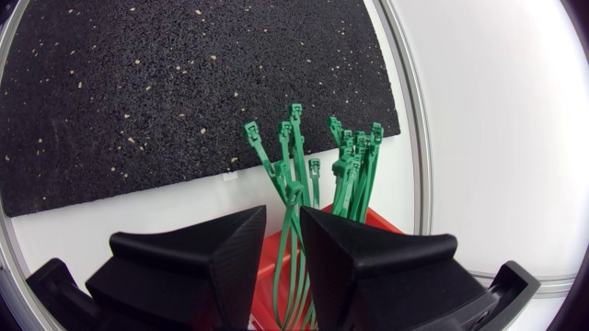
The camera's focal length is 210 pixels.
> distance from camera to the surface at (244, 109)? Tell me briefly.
Depth: 191mm.
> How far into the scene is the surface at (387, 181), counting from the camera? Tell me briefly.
It's roughly 340mm from the lens.
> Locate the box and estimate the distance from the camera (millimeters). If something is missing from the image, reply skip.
(383, 222), 173mm
